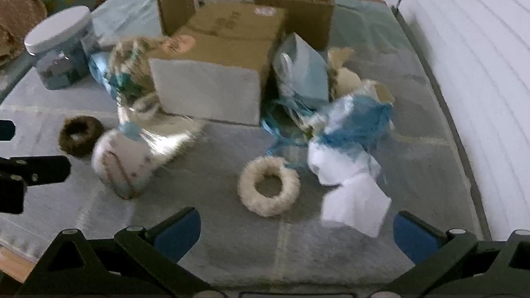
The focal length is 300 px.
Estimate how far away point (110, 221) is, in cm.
18.2
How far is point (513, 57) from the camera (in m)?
0.193
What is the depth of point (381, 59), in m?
0.340
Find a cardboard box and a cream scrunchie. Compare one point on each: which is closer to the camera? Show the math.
Cardboard box: at (213, 70), depth ≈ 21.9 cm
Cream scrunchie: at (267, 207), depth ≈ 19.2 cm
Compare the depths: 19.2 < 21.9
Closer: cream scrunchie
